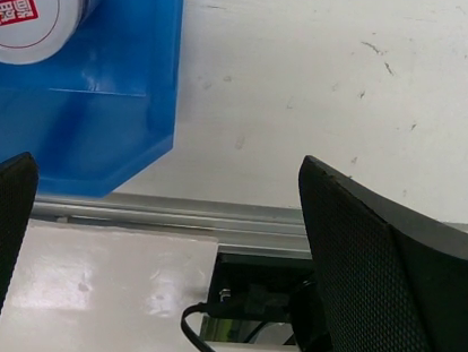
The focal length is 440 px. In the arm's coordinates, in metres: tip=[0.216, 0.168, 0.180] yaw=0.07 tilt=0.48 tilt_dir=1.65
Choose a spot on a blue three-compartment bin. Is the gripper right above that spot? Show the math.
Blue three-compartment bin: at (91, 109)
Spot straight below the gripper: (176, 63)
Error right in the picture ≈ -0.058 m
Error up in the picture ≈ -0.040 m
Picture right, in the arm's axes = (cos(yaw), sin(yaw)) = (cos(0.07), sin(0.07)) = (0.998, 0.070)
Picture up, in the arm's axes = (-sin(yaw), cos(yaw)) = (-0.070, 0.998)
Move = error right × picture right + error up × picture up = -0.058 × (0.998, 0.070) + (-0.040) × (-0.070, 0.998) = (-0.055, -0.044) m
Goal = tip + move = (0.216, 0.168) + (-0.055, -0.044) = (0.161, 0.124) m
Distance to move = √((-0.055)² + (-0.044)²) = 0.070 m
Lined up (within 0.02 m)? 0.070 ≥ 0.02, so no
